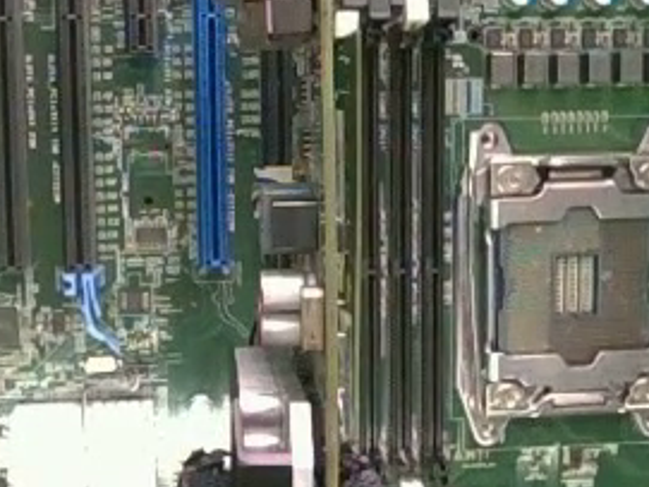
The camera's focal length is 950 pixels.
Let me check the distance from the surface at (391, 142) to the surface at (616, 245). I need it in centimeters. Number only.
8.1

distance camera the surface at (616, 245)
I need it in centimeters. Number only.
31.2

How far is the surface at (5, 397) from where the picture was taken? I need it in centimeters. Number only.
28.8

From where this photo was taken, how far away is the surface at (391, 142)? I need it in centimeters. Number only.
29.5

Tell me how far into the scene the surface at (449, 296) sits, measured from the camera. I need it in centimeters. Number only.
30.5

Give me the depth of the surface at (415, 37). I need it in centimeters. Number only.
28.3

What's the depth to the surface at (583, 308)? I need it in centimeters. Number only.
31.2

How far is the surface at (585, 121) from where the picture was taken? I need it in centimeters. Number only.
30.7

